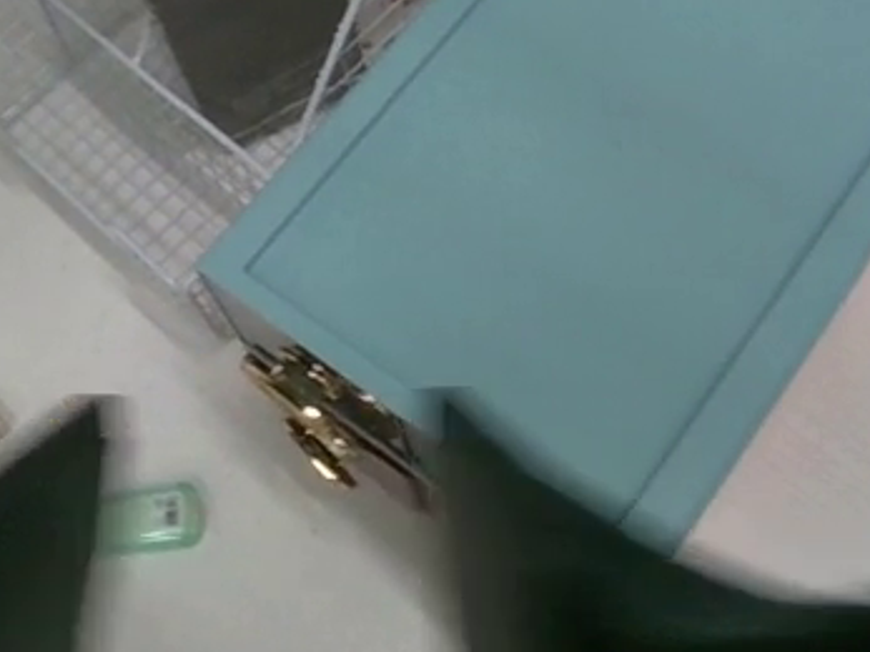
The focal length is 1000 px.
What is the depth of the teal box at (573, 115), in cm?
31.4
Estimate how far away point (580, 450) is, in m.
0.27
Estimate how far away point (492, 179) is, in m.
0.31
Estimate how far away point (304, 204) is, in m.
0.32
